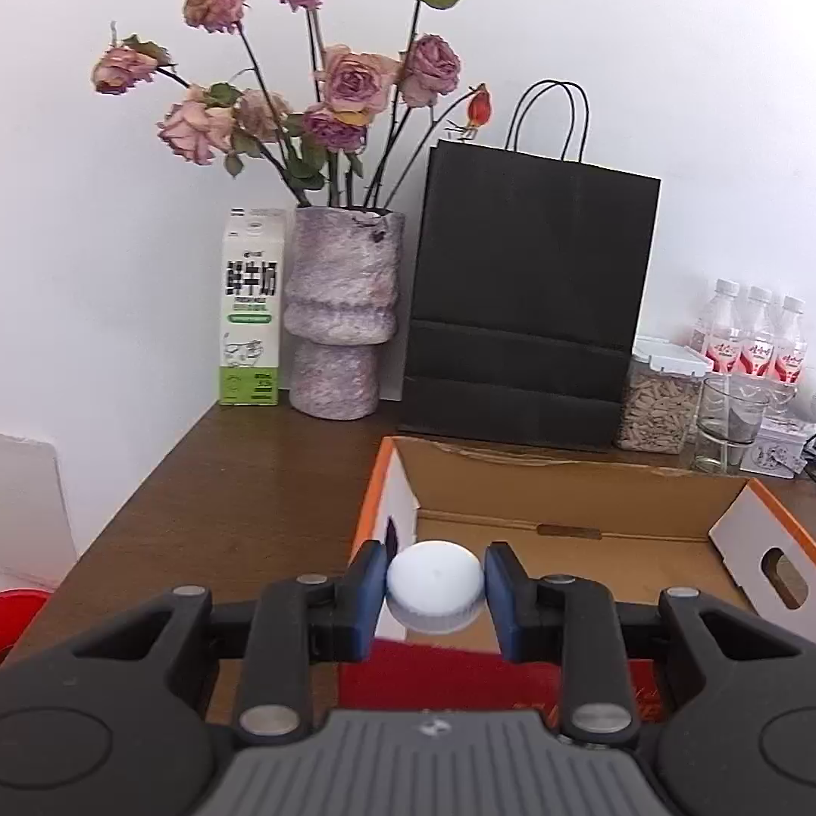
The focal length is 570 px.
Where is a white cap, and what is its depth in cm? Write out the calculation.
Location: (435, 585)
Endpoints: (435, 540), (435, 636)
Span in the image = 636 - 540 = 96 px
Actual span ≈ 2.3 cm
Distance from the camera = focal length × actual span / span in the image = 570 × 2.3 / 96 = 13.7 cm
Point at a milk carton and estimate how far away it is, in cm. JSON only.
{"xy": [251, 307], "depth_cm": 62.2}
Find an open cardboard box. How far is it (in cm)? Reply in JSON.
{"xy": [583, 515], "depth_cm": 47.1}
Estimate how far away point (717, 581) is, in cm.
42.3
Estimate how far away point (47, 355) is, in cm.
73.7
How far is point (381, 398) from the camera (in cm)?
73.3
